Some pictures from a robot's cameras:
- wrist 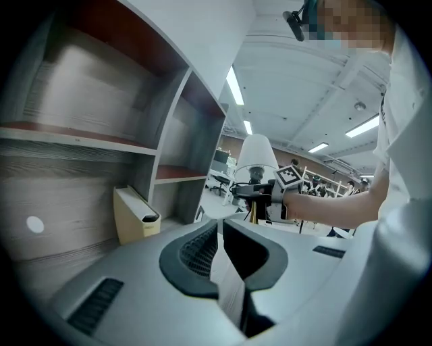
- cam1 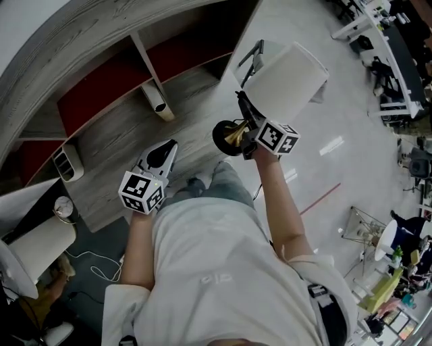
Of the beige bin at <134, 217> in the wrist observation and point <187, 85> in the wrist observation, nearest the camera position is the beige bin at <134, 217> in the wrist observation.
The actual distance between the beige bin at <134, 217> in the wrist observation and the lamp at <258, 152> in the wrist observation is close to 0.364 m.
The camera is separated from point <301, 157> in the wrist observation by 3.738 m.
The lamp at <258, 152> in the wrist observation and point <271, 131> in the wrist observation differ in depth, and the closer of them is the lamp at <258, 152> in the wrist observation.
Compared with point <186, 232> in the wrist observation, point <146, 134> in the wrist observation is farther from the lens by 0.138 m.
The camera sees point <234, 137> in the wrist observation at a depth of 4.482 m.
